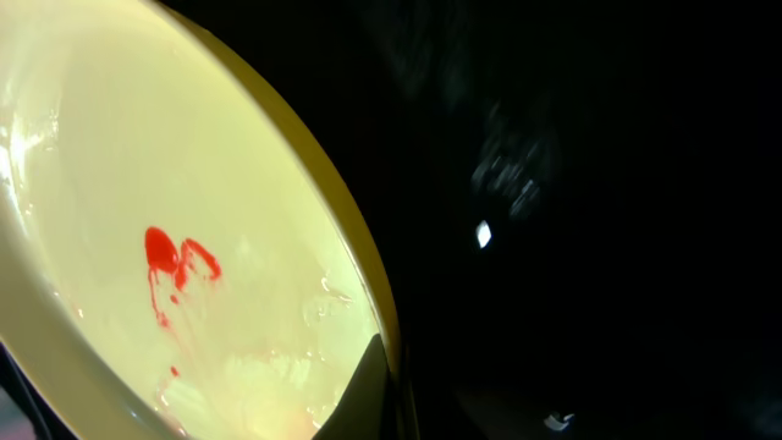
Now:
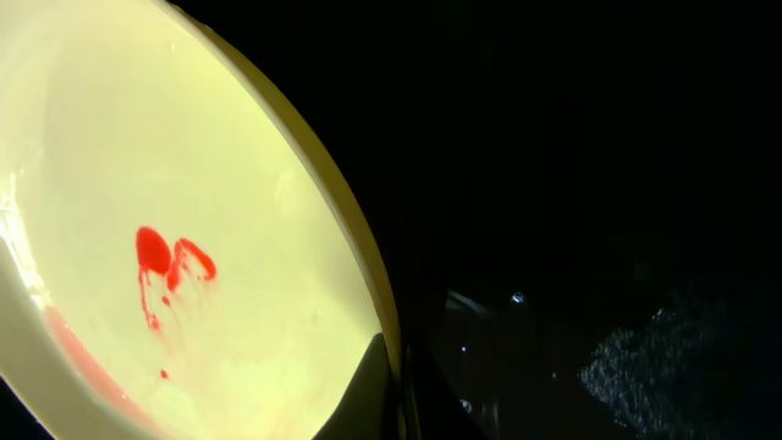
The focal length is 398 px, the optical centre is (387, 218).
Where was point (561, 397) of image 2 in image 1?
out of view
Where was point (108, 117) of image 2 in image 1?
[116, 189]
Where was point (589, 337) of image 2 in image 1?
out of view
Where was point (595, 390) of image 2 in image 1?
out of view
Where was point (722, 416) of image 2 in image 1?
out of view
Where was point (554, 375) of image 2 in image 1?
out of view
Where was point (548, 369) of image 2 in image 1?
out of view
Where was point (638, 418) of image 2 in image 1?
out of view
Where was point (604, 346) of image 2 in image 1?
out of view
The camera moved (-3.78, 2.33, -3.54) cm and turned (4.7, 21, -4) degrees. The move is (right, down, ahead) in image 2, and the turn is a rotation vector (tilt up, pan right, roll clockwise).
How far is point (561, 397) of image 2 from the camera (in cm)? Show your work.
In image 1: out of view, so can't triangulate
Depth ≈ 12.0 cm
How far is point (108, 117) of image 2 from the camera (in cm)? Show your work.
In image 1: (116, 189)
Lens distortion: small
Without the rotation = (116, 189) rotated by (-4.7, -21, 4) degrees = (-180, 183)
Parallax in x = -180 − 108 = -288 px
Pixels from centre = -180 − 387 = -567 px
Depth = (focal length × move right − pixels from centre × move ahead) ÷ parallax = (398 × (-3.78) − (-567) × (-3.54)) ÷ (-288) = (-1504.44 − 2007.18) ÷ (-288) = -3511.62 ÷ (-288) = 12.2 cm
